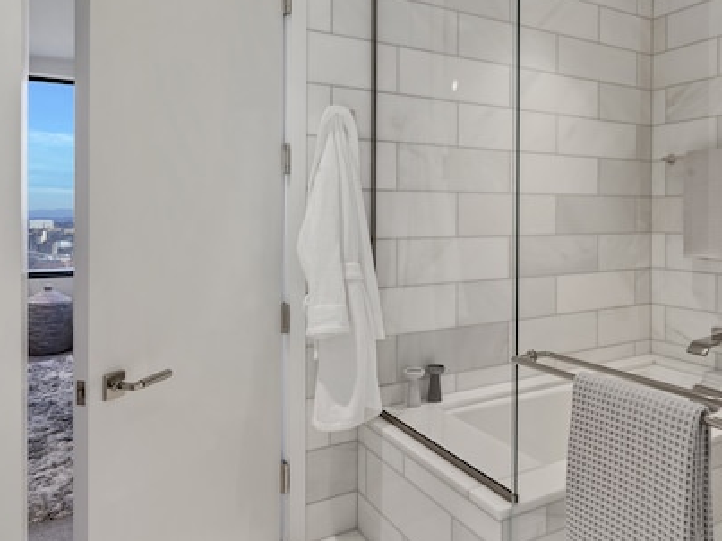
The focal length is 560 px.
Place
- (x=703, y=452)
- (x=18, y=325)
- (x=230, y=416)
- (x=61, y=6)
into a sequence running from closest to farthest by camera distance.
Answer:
(x=703, y=452) < (x=18, y=325) < (x=230, y=416) < (x=61, y=6)

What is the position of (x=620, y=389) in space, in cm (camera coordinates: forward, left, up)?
(107, -53, -24)

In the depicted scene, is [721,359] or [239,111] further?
[239,111]

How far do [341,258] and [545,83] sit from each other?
84 cm

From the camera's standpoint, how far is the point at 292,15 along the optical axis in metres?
2.02

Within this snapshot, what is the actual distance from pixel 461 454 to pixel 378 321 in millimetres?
516

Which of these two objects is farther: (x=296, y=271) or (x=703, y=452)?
(x=296, y=271)

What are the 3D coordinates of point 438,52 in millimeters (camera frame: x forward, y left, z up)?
(1785, -256, 705)

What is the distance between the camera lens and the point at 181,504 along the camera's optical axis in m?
1.62

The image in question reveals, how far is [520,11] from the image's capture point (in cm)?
140

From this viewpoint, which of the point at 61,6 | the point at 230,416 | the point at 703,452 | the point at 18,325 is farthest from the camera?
the point at 61,6

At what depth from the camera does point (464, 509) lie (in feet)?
4.95

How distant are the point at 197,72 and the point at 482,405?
125cm

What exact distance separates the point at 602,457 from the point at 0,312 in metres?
1.31

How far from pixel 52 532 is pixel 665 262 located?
2.46m

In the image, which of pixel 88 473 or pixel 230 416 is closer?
pixel 88 473

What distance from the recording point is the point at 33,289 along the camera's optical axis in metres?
4.17

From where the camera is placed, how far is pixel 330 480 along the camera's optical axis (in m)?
2.16

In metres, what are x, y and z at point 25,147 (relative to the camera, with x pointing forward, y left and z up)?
(1.35, 0.73, 0.27)

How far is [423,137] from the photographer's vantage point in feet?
6.12

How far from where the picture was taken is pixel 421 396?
1.90 m

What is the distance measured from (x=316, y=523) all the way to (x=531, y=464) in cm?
107

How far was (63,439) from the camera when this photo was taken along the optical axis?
2817 millimetres
